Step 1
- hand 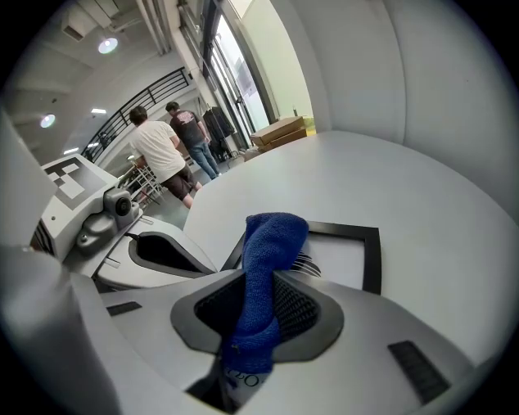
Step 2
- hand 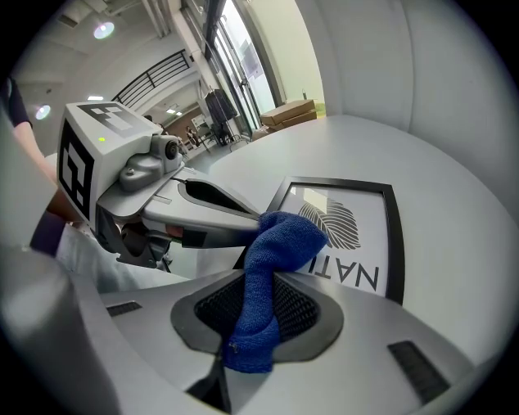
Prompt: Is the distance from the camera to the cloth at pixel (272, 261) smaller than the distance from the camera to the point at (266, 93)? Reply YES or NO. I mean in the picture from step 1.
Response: YES

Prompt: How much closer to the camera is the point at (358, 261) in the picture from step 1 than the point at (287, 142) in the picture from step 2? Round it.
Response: 24cm

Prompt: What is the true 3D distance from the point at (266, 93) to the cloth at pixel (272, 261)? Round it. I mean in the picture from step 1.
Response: approximately 160cm

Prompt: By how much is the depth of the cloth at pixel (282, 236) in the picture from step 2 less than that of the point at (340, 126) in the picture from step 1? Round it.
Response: 29cm

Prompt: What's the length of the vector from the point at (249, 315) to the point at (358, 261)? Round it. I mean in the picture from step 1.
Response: approximately 11cm

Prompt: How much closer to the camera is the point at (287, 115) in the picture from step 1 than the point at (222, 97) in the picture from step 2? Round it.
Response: 101cm

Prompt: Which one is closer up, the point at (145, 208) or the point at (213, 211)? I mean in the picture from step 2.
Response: the point at (145, 208)

